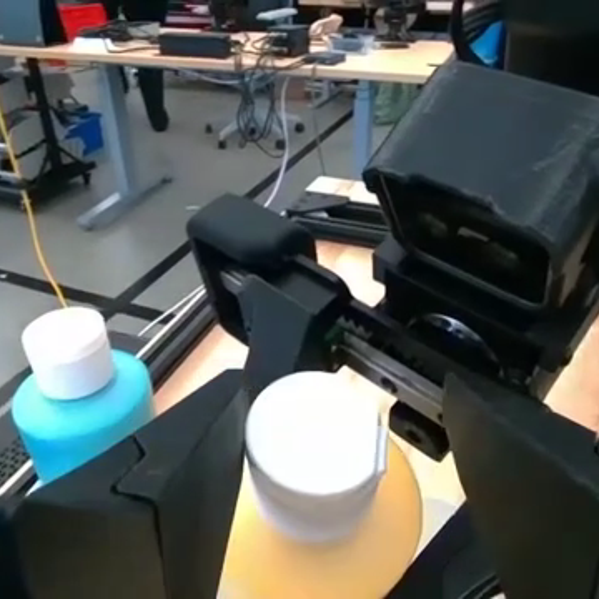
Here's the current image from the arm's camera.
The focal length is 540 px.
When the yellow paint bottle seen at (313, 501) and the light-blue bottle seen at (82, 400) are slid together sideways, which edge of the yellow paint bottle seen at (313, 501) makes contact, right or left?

Left.

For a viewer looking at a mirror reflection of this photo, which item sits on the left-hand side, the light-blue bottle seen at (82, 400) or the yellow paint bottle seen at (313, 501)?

The yellow paint bottle.

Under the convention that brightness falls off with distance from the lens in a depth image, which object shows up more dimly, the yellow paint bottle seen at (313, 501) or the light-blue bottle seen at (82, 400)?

The light-blue bottle.

